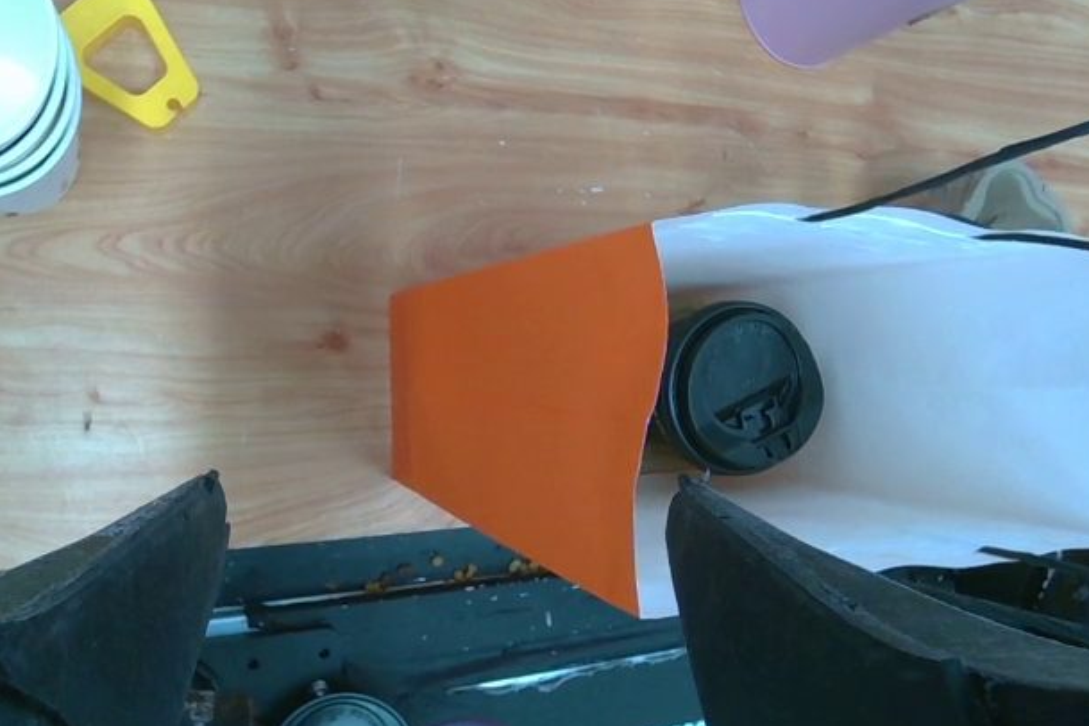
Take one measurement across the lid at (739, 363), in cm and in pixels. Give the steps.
Physical size ≈ 8.5 cm
Edge pixels: (739, 303), (739, 472)
Size in the image = 472 - 303 = 169 px
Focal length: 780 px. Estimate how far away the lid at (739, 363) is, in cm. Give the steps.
Depth = focal length * physical size / size in the image = 780 * 8.5 / 169 = 39.2 cm
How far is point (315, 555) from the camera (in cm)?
46.0
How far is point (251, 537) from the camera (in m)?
0.44
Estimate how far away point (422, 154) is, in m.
0.46
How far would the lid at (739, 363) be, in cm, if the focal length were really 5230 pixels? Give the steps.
Depth = focal length * physical size / size in the image = 5230 * 8.5 / 169 = 263.0 cm
